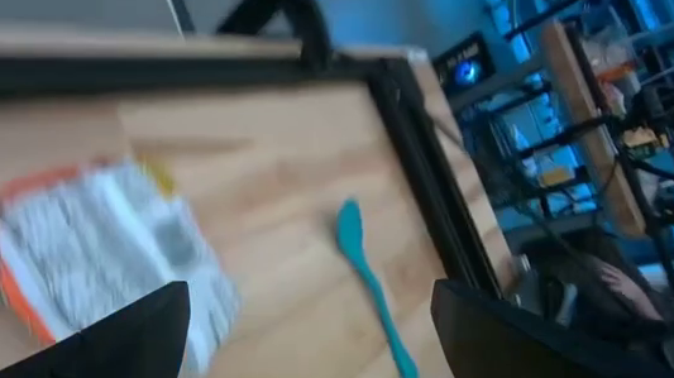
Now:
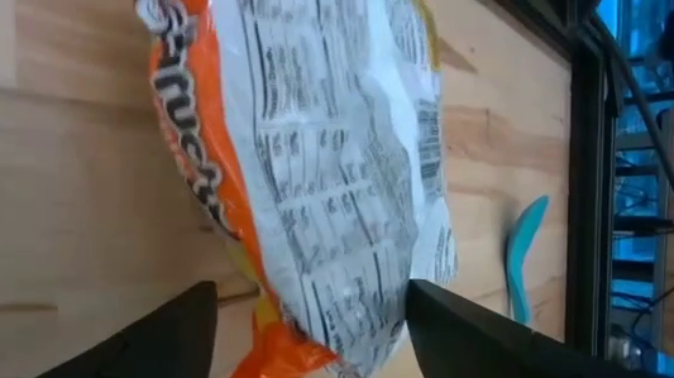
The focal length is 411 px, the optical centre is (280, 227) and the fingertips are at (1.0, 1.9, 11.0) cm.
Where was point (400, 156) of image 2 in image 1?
[146, 261]
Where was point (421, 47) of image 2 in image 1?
[152, 192]
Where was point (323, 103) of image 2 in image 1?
[85, 262]
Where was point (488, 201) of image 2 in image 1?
[306, 220]
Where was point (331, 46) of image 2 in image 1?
[84, 231]
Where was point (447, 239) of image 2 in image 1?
[220, 283]
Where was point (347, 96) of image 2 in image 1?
[101, 250]
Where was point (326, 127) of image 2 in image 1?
[89, 274]
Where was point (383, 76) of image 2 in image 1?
[125, 225]
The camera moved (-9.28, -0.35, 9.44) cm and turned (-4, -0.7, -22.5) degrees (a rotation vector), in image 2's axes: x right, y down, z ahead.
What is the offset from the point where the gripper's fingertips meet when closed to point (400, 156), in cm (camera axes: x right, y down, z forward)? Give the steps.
Match in image 1: (146, 261)
Lens distortion: small
Without the rotation = (146, 261) rotated by (4, 0.7, 22.5) degrees = (154, 180)
Parallax in x = 154 - 400 = -246 px
Pixels from centre = 154 - 280 = -126 px
Depth = (focal length · move right - pixels from centre · move ahead) / parallax = (411 · (-9.28) - (-126) · 9.44) / (-246) = (-3814.08 - (-1189.44)) / (-246) = -2624.64 / (-246) = 10.7 cm
Right of the camera = (x - centre x) · depth / focal length = (400 - 280) · 10.7 / 411 = 3.1 cm
Down from the camera = (y - centre y) · depth / focal length = (156 - 227) · 10.7 / 411 = -1.8 cm
From the fingertips = (right, down, depth) - fingertips = (3.1, -1.8, 10.7) - (1.0, 1.9, 11.0) = (2.1, -3.7, -0.3) cm
Between the fingers? no
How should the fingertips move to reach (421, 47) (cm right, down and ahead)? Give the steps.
Match in image 1: (152, 192)
Lens distortion: small
Without the rotation = (152, 192) rotated by (4, 0.7, 22.5) degrees = (185, 118)
Parallax in x = 185 - 421 = -236 px
Pixels from centre = 185 - 280 = -95 px
Depth = (focal length · move right - pixels from centre · move ahead) / parallax = (411 · (-9.28) - (-95) · 9.44) / (-236) = (-3814.08 - (-896.8)) / (-236) = -2917.28 / (-236) = 12.4 cm
Right of the camera = (x - centre x) · depth / focal length = (421 - 280) · 12.4 / 411 = 4.3 cm
Down from the camera = (y - centre y) · depth / focal length = (47 - 227) · 12.4 / 411 = -5.4 cm
From the fingertips = (right, down, depth) - fingertips = (4.3, -5.4, 12.4) - (1.0, 1.9, 11.0) = (3.3, -7.3, 1.4) cm
Between the fingers? no
